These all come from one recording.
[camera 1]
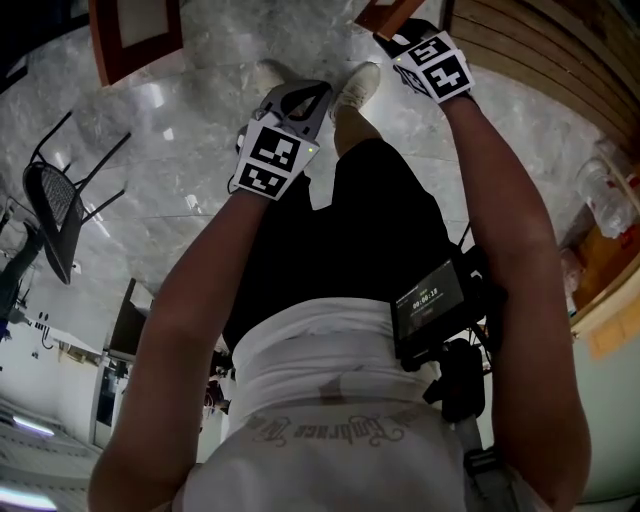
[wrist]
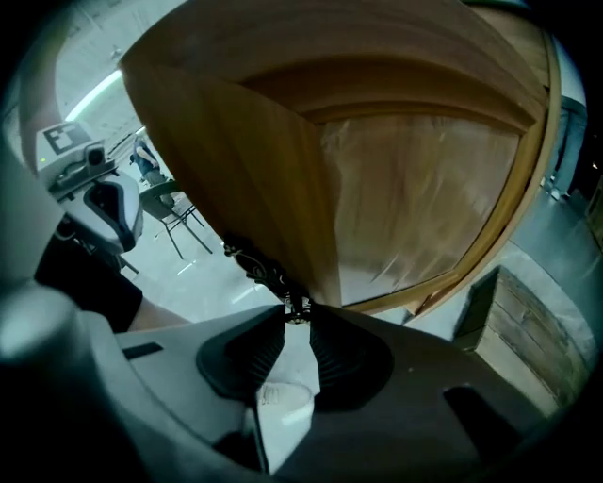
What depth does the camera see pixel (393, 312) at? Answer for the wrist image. 46 centimetres
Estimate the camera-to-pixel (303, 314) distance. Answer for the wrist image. 10 centimetres
